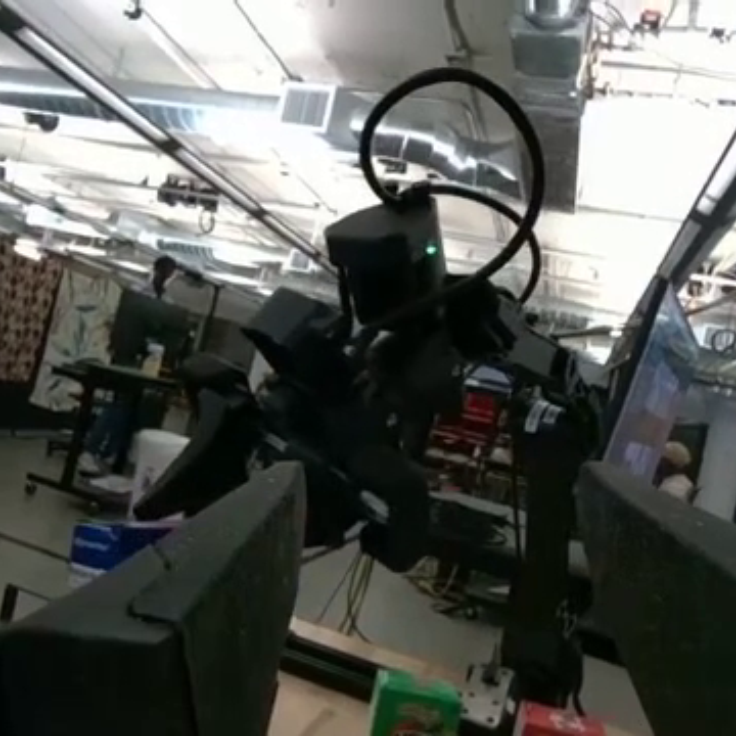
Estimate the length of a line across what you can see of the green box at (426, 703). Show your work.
Actual span ≈ 7.7 cm
Opposite edges: (371, 703), (461, 703)
Span in pixels = 461 - 371 = 90 px
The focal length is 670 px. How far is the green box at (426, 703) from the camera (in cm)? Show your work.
Depth = focal length * actual span / span in pixels = 670 * 7.7 / 90 = 57.3 cm
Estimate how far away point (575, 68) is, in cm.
291.4
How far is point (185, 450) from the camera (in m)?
0.363
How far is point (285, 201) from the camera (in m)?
5.243
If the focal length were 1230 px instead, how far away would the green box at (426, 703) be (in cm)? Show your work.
Depth = focal length * actual span / span in pixels = 1230 * 7.7 / 90 = 105.2 cm
